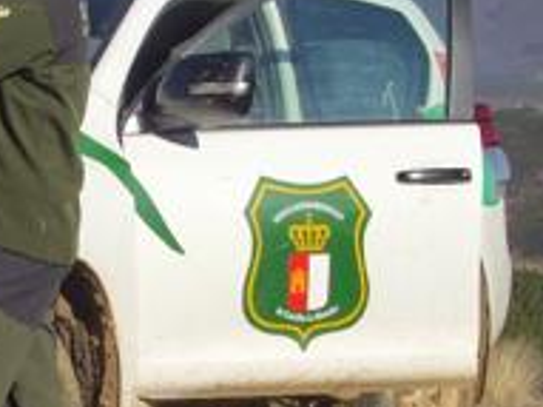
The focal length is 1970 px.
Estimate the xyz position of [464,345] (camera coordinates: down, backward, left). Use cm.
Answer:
(47, -661, -64)

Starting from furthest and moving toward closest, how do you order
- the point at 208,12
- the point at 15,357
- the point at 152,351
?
the point at 208,12 → the point at 152,351 → the point at 15,357

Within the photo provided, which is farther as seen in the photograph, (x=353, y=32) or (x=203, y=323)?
(x=353, y=32)

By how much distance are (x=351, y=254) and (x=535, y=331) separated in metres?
15.2

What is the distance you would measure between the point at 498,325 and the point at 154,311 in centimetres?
207

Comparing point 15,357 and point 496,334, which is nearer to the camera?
point 15,357

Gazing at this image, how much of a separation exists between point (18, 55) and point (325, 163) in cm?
171

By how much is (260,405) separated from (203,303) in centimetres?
78

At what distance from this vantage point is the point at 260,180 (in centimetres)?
598

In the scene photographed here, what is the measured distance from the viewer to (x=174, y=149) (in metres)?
5.81

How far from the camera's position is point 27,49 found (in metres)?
4.68

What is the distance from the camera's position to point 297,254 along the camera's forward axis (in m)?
6.09

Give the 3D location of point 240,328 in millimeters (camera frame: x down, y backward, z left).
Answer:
(379, -5975, 95)

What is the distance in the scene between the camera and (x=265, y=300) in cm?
603

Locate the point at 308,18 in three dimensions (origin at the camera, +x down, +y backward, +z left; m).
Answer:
(-0.63, -6.80, -0.13)

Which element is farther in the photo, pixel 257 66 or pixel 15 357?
pixel 257 66

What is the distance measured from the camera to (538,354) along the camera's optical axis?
1292 centimetres

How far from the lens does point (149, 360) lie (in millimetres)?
5705

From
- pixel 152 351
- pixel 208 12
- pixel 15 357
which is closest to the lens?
pixel 15 357

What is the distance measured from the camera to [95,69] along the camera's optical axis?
5833 millimetres

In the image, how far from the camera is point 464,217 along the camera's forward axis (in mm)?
6578

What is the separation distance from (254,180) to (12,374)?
1450mm

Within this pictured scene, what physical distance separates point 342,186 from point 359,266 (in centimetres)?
27
